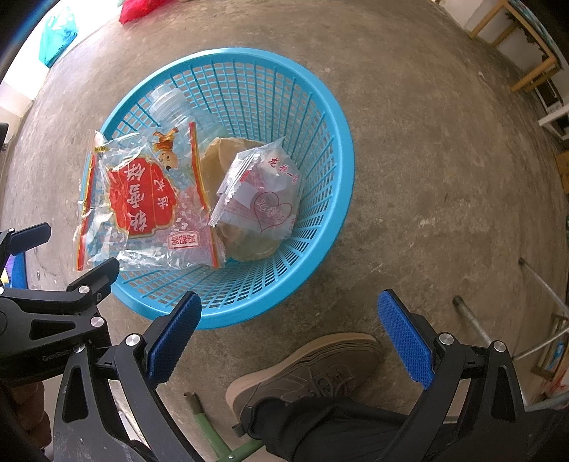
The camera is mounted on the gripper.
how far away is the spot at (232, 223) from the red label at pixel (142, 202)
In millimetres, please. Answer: Roughly 78 millimeters
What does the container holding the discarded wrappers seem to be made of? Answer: It seems to be made of plastic.
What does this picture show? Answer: A black gripper is held over a blue basket containing plastic packaging and other rubbish on a bare brownish-grey floor, with someone's shoe visible nearby.
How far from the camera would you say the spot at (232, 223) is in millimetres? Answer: Roughly 172 millimeters
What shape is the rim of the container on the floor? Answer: Round
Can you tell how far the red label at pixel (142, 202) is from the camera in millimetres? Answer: Roughly 144 millimeters
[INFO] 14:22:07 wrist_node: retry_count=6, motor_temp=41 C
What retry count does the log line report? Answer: 6 retries
